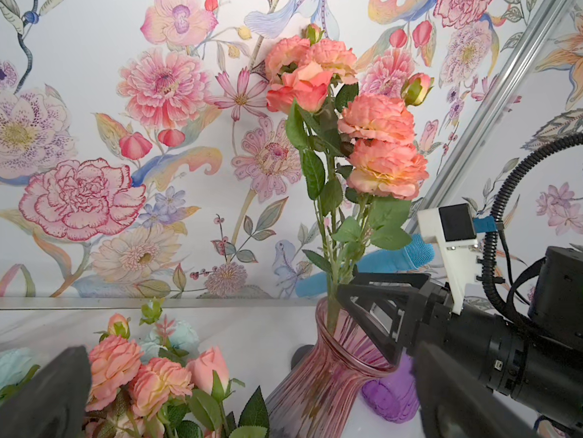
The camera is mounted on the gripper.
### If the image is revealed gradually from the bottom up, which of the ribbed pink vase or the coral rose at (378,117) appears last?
The coral rose

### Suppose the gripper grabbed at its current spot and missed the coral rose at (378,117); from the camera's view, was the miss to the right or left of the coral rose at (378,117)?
Left

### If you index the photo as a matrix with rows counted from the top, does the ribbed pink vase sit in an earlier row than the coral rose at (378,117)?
No

